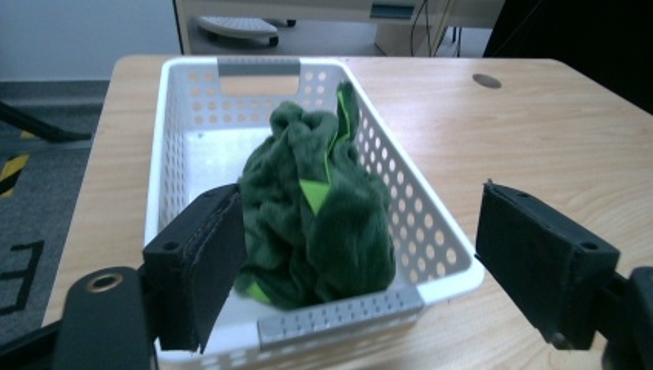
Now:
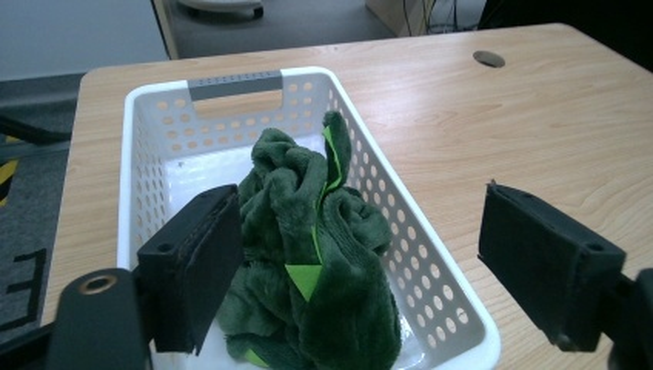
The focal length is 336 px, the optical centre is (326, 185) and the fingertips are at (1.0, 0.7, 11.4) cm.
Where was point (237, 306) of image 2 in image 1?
[248, 239]
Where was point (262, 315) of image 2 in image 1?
[270, 245]
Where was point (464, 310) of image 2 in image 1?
[453, 249]
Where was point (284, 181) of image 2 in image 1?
[301, 125]
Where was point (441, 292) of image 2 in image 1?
[433, 240]
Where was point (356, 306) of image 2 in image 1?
[358, 224]
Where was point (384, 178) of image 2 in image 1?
[387, 146]
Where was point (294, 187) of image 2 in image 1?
[310, 130]
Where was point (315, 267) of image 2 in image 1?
[325, 186]
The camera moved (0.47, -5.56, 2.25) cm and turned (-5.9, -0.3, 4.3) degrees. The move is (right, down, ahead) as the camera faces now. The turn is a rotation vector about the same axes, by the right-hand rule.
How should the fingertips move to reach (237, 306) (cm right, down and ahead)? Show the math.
Match in image 1: (248, 239)
Lens distortion: small
Corrected for the turn = (248, 239) rotated by (5.9, 0.3, -4.3) degrees = (254, 209)
Shift in y = 209 - 306 = -97 px
Pixels from centre = 209 - 185 = 24 px
Depth = (focal length * move down - pixels from centre * move ahead) / shift = (336 * (-5.56) - 24 * 2.25) / (-97) = (-1868.16 - 54) / (-97) = -1922.16 / (-97) = 19.8 cm
Right of the camera = (x - centre x) * depth / focal length = (237 - 326) * 19.8 / 336 = -5.2 cm
Down from the camera = (y - centre y) * depth / focal length = (306 - 185) * 19.8 / 336 = 7.1 cm
From the fingertips = (right, down, depth) - fingertips = (-5.2, 7.1, 19.8) - (1.0, 0.7, 11.4) = (-6.2, 6.4, 8.4) cm
Between the fingers? no
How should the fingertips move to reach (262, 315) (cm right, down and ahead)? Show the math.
Match in image 1: (270, 245)
Lens distortion: small
Corrected for the turn = (270, 245) rotated by (5.9, 0.3, -4.3) degrees = (276, 214)
Shift in y = 214 - 315 = -101 px
Pixels from centre = 214 - 185 = 29 px
Depth = (focal length * move down - pixels from centre * move ahead) / shift = (336 * (-5.56) - 29 * 2.25) / (-101) = (-1868.16 - 65.25) / (-101) = -1933.41 / (-101) = 19.1 cm
Right of the camera = (x - centre x) * depth / focal length = (262 - 326) * 19.1 / 336 = -3.6 cm
Down from the camera = (y - centre y) * depth / focal length = (315 - 185) * 19.1 / 336 = 7.4 cm
From the fingertips = (right, down, depth) - fingertips = (-3.6, 7.4, 19.1) - (1.0, 0.7, 11.4) = (-4.6, 6.7, 7.7) cm
Between the fingers? no
